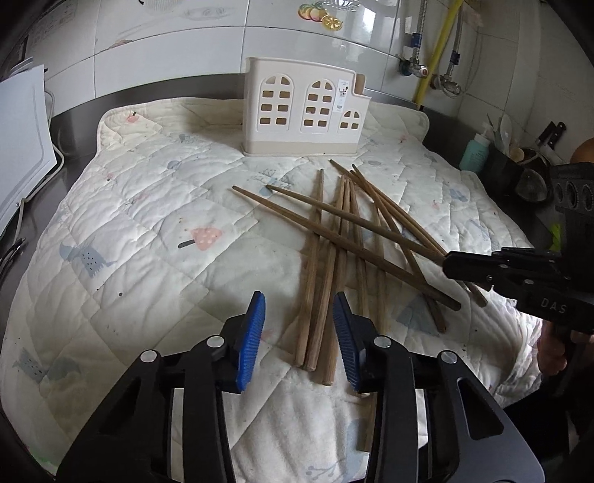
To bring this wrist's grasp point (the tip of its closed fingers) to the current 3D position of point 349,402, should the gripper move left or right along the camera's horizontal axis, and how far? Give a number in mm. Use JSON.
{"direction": "right", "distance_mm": 28}

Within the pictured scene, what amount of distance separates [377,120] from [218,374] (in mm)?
559

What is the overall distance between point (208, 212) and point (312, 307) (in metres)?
0.129

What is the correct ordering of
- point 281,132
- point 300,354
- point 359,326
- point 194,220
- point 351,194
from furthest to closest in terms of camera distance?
point 281,132 → point 351,194 → point 194,220 → point 300,354 → point 359,326

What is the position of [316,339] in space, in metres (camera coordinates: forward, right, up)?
(0.128, 0.010, -0.059)

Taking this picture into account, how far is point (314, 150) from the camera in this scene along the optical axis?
0.327 m

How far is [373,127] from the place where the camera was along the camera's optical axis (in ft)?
1.556

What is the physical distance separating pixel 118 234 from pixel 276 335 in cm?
16.8

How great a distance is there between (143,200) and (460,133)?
2.660 feet

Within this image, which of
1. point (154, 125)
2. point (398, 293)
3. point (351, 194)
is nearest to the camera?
point (398, 293)

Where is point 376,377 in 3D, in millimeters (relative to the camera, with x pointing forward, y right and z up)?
(61, 24, -43)

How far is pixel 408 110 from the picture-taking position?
0.462 metres

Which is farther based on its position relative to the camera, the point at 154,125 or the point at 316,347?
the point at 154,125

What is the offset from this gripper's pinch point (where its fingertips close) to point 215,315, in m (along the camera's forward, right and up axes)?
(0.002, -0.053, -0.012)

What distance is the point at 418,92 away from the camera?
45.6cm

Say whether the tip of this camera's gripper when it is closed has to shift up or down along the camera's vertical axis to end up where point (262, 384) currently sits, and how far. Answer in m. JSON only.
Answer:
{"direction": "down", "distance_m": 0.043}

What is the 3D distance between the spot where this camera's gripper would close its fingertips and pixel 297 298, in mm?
21

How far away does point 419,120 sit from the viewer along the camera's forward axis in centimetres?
48.3

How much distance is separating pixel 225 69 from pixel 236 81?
4.2 centimetres

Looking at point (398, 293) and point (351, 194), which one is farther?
point (351, 194)

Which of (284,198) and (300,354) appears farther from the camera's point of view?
(284,198)

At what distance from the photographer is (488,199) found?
1.168ft

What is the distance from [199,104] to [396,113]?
445 millimetres

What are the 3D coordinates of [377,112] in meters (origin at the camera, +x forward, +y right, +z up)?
(0.451, 0.180, 0.299)

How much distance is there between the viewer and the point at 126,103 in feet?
0.958

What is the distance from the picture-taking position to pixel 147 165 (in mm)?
260

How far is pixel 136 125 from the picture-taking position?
12.45 inches
